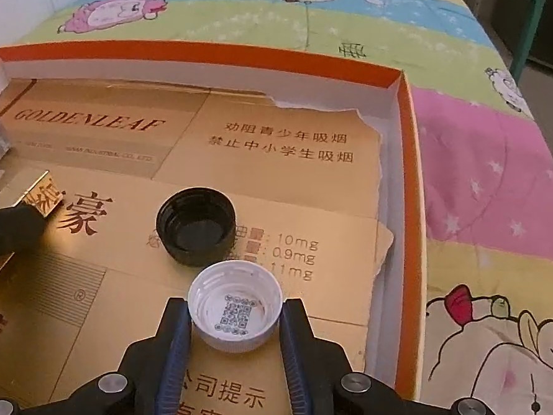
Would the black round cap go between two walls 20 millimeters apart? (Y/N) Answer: N
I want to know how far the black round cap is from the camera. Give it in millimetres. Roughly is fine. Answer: 156 millimeters
